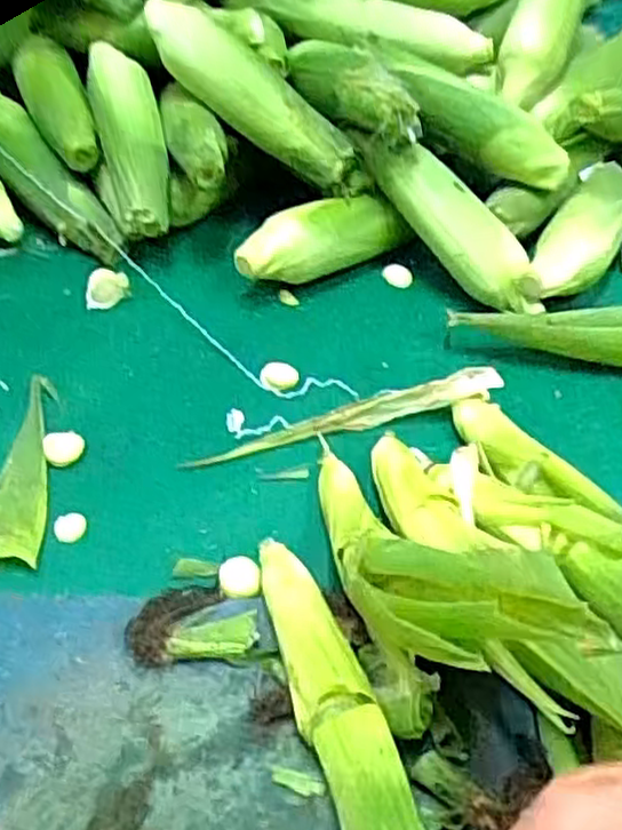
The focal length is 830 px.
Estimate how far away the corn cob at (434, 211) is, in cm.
69.7
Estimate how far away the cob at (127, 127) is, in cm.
73.2
